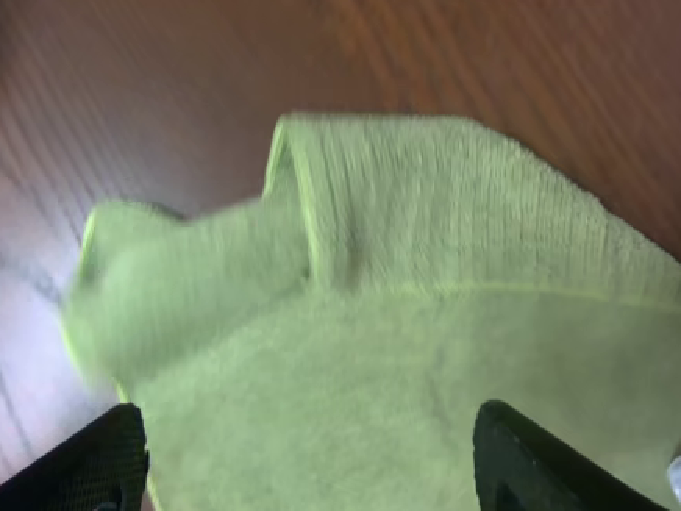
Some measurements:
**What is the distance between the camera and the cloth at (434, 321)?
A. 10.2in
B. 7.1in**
A

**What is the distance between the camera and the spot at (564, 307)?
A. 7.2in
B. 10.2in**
B

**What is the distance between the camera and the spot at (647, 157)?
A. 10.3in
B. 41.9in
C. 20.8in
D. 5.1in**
A

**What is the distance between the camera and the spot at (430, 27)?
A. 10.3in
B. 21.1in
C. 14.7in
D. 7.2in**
A

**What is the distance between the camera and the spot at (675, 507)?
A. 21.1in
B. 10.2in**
B

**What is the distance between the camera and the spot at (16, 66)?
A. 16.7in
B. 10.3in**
B

